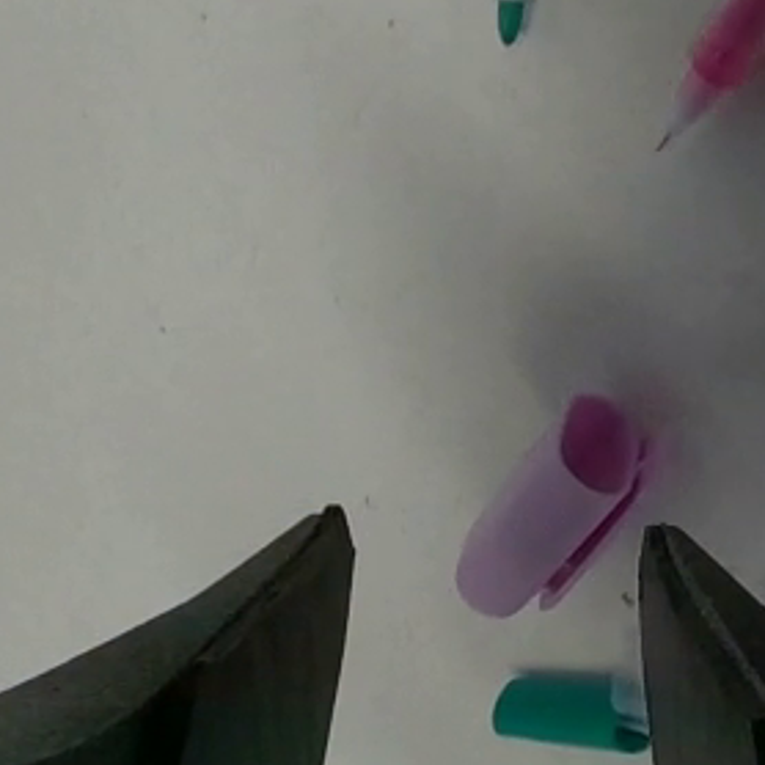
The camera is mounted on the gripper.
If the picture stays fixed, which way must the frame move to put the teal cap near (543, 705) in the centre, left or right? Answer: right
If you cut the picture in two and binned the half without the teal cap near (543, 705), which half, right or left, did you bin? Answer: left
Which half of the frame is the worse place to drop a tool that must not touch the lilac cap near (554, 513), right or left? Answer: right
